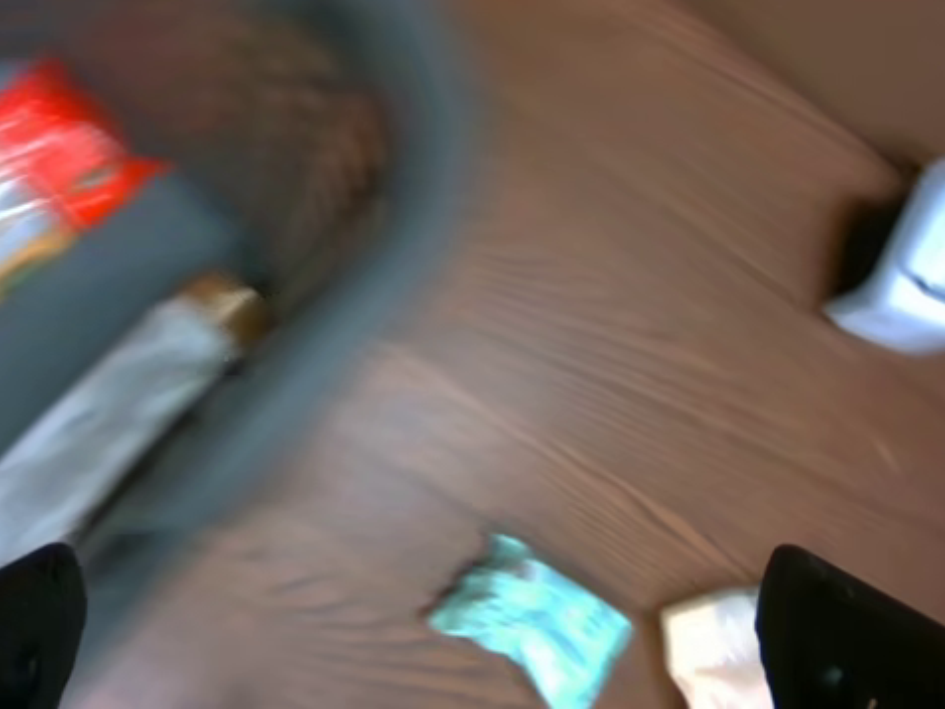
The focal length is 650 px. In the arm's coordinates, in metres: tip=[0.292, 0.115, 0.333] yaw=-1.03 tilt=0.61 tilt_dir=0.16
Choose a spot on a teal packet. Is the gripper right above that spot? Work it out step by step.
Teal packet: pixel (517, 608)
Going straight down, the gripper lands at: (277, 454)
Offset right in the image ~ 0.155 m
Offset up in the image ~ -0.099 m
Image right, in the arm's axes = (cos(yaw), sin(yaw)) = (cos(-1.03), sin(-1.03)) = (0.515, -0.857)
Image up, in the arm's axes = (-sin(yaw), cos(yaw)) = (0.857, 0.515)
Move = offset right * image right + offset up * image up = 0.155 * (0.515, -0.857) + (-0.099) * (0.857, 0.515) = (-0.005, -0.184) m
Target = tip + move = (0.292, 0.115) + (-0.005, -0.184) = (0.287, -0.069) m
Length of the move = sqrt((-0.005)**2 + (-0.184)**2) = 0.184 m
Lined up (within 0.02 m)? 0.184 >= 0.02, so no
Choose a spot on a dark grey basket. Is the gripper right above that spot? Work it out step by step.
Dark grey basket: pixel (286, 92)
Going straight down, the gripper lands at: (277, 454)
Offset right in the image ~ -0.002 m
Offset up in the image ~ 0.252 m
Image right, in the arm's axes = (cos(yaw), sin(yaw)) = (cos(-1.03), sin(-1.03)) = (0.515, -0.857)
Image up, in the arm's axes = (-sin(yaw), cos(yaw)) = (0.857, 0.515)
Move = offset right * image right + offset up * image up = -0.002 * (0.515, -0.857) + 0.252 * (0.857, 0.515) = (0.215, 0.131) m
Target = tip + move = (0.292, 0.115) + (0.215, 0.131) = (0.507, 0.246) m
Length of the move = sqrt(0.215**2 + 0.131**2) = 0.252 m
Lined up (within 0.02 m)? 0.252 >= 0.02, so no
